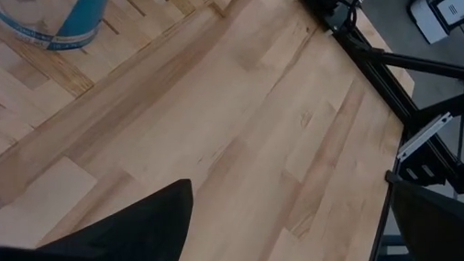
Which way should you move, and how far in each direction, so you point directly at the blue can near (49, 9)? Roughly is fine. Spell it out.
left twelve centimetres, then up seven centimetres
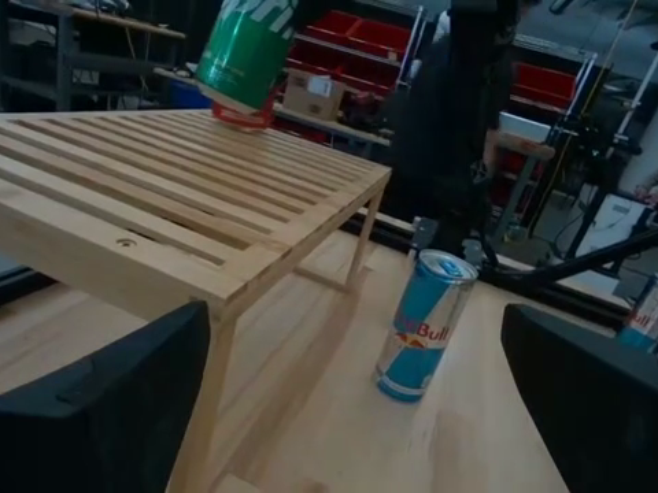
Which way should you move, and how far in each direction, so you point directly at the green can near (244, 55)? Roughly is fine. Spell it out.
left eight centimetres, then up eight centimetres
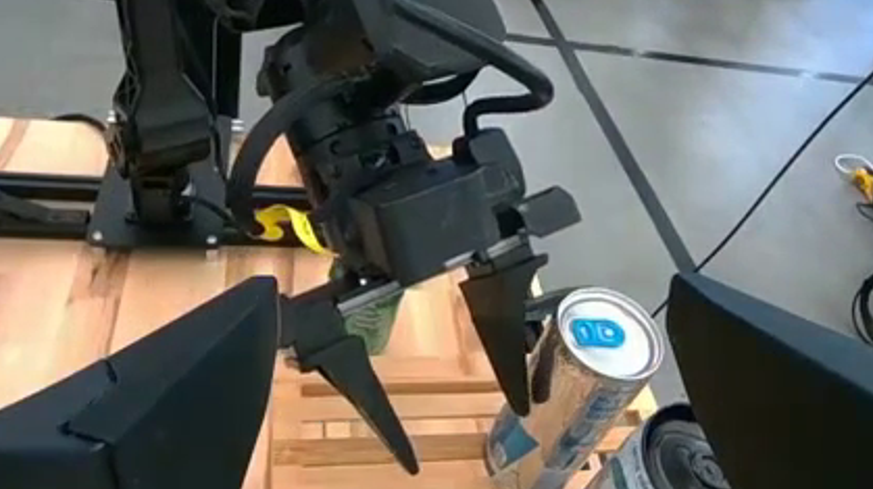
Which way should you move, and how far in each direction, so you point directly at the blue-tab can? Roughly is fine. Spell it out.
right seven centimetres, then down thirteen centimetres
